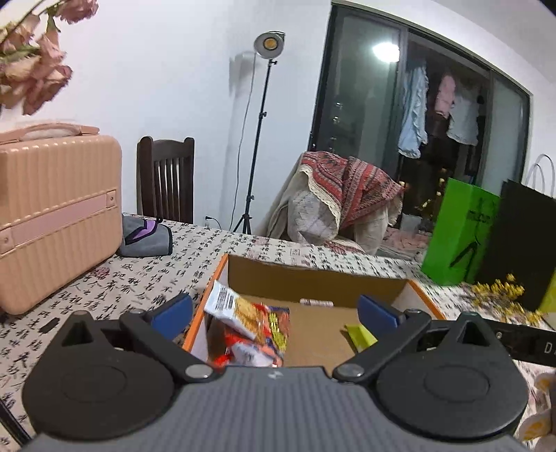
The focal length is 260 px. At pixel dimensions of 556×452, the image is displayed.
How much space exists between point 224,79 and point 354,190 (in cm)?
104.0

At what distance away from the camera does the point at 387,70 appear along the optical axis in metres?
1.68

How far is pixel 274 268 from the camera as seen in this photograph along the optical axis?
0.41 metres

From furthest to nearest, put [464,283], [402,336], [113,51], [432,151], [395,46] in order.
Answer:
[432,151], [395,46], [464,283], [113,51], [402,336]

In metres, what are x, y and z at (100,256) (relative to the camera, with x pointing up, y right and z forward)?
(-0.045, -0.318, 0.393)

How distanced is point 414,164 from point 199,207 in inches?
107.74

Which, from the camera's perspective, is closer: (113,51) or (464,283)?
(113,51)

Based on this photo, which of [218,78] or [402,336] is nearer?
[402,336]

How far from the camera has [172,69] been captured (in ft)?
2.58

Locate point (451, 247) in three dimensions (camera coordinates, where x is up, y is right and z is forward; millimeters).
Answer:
(-40, 435, 540)

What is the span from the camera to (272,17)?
4.760 feet

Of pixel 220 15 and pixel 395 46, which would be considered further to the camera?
pixel 395 46

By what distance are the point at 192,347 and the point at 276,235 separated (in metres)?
1.08

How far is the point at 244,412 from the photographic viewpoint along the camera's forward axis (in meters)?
0.04

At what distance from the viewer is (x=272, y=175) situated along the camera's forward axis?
1.80 m

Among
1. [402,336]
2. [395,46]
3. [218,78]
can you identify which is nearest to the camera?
[402,336]

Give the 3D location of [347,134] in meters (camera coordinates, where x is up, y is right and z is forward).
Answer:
(0.764, 0.558, 1.886)

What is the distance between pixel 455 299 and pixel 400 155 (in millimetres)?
2402

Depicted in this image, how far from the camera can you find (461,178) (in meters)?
3.04

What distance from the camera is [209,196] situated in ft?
5.31

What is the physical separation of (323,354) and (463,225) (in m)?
0.47

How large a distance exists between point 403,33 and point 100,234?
2.45 meters

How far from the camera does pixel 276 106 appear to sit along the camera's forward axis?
1654mm
